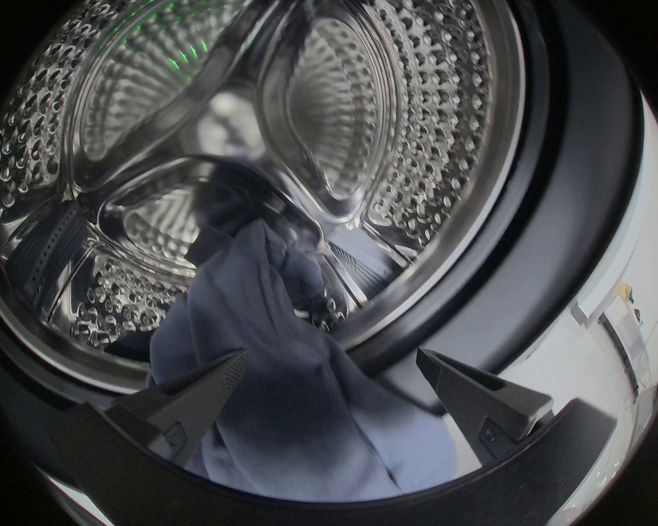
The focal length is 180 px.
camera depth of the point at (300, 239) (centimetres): 30.7
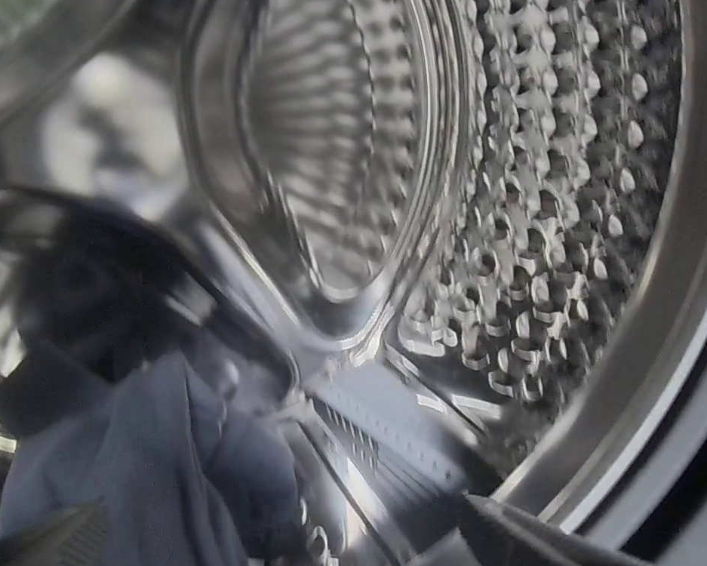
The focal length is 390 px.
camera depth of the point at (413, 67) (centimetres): 30.5
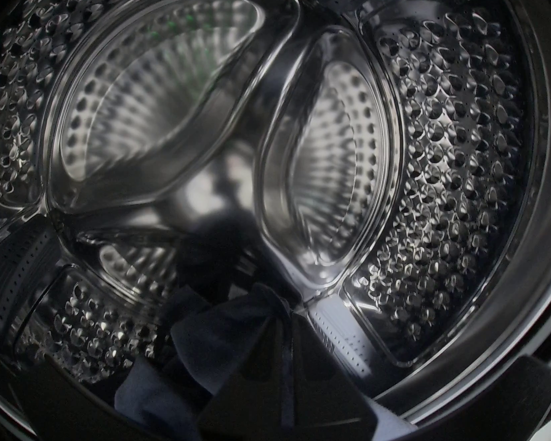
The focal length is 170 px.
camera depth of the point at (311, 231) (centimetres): 23.9
